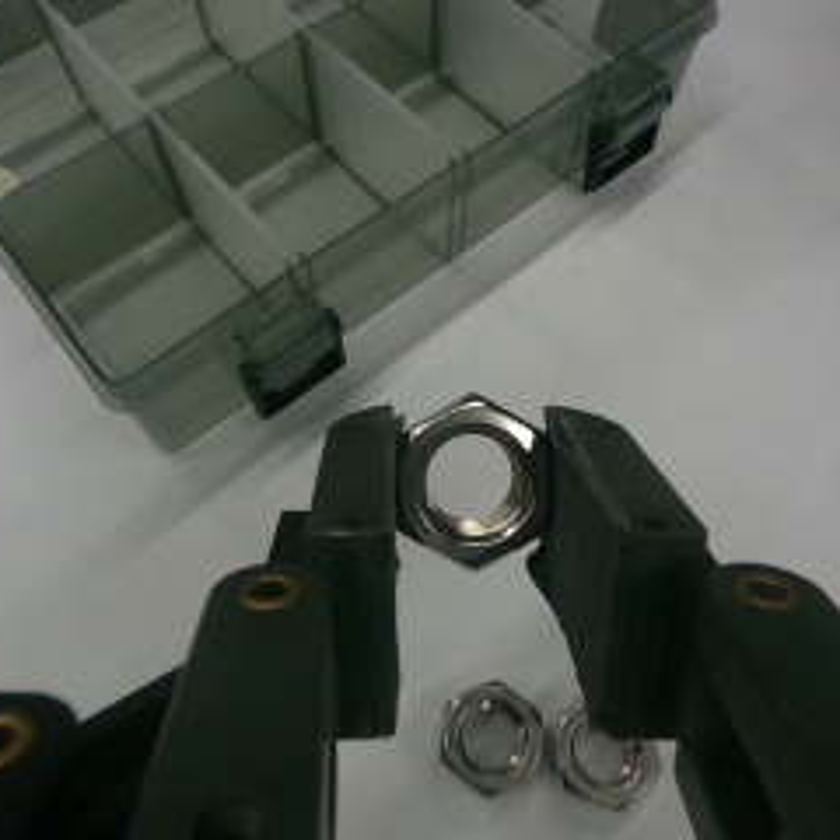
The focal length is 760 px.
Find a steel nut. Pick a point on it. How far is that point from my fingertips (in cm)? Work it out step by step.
Where the fingertips would meet: pixel (473, 470), depth: about 11.4 cm
Steel nut: pixel (484, 701), depth: about 16.1 cm
Forward = object depth - fingertip depth = 16.1 - 11.4 = 4.7 cm
Right of the fingertips: about 0.7 cm
Down from the fingertips: about 5.2 cm
Straight-line distance = sqrt(forward^2 + right^2 + down^2) = sqrt(4.7^2 + 0.7^2 + 5.2^2) = 7.0 cm
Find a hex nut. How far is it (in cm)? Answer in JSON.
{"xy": [617, 792], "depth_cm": 14.9}
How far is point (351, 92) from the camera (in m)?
0.202
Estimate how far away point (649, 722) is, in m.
0.067
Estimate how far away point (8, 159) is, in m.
0.237
